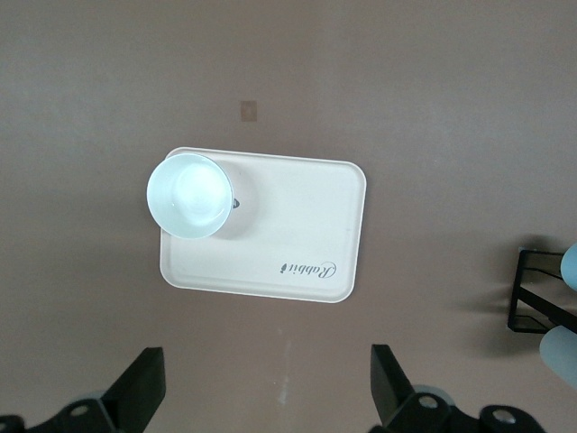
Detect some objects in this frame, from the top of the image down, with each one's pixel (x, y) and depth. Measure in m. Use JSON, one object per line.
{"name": "light blue cup", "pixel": [189, 196], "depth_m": 0.523}
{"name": "white rectangular tray", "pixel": [294, 232], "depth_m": 0.542}
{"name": "black metal rack", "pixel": [546, 263], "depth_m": 0.535}

